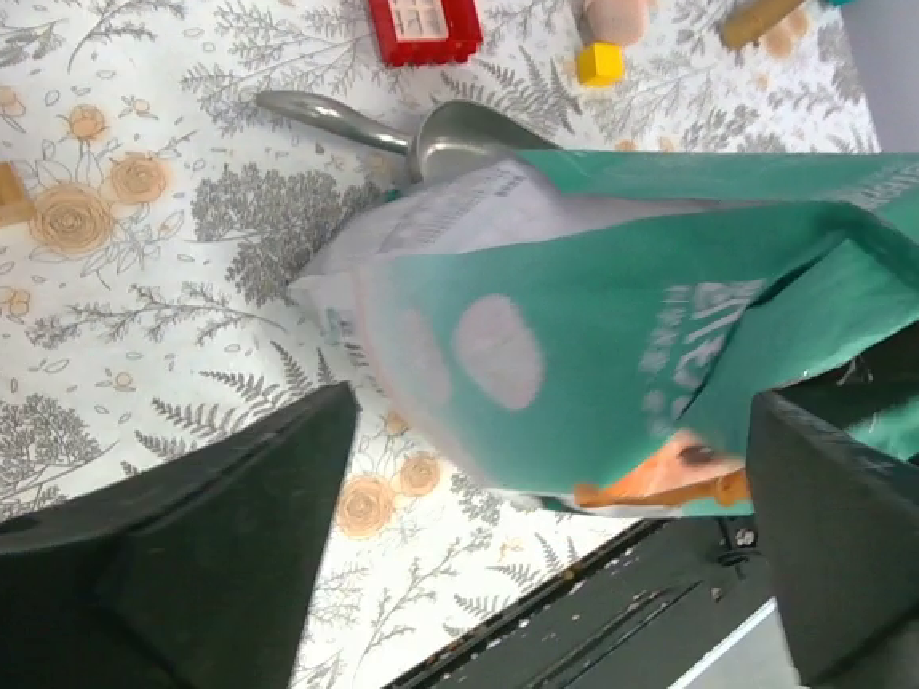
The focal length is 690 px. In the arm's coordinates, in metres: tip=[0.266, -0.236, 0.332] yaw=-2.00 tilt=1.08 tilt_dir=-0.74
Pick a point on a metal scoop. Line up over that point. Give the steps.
Metal scoop: at (465, 138)
Going straight down, the gripper lands at: (291, 397)
Offset right in the picture ≈ 0.108 m
Offset up in the picture ≈ 0.185 m
Picture right, in the arm's axes = (cos(yaw), sin(yaw)) = (cos(-2.00), sin(-2.00)) = (-0.416, -0.909)
Picture up, in the arm's axes = (-sin(yaw), cos(yaw)) = (0.909, -0.416)
Move = offset right × picture right + offset up × picture up = 0.108 × (-0.416, -0.909) + 0.185 × (0.909, -0.416) = (0.123, -0.175) m
Target = tip + move = (0.266, -0.236) + (0.123, -0.175) = (0.389, -0.411) m
Length of the move = √(0.123² + (-0.175)²) = 0.214 m
Lined up before moving (within 0.02 m)? 0.214 ≥ 0.02, so no
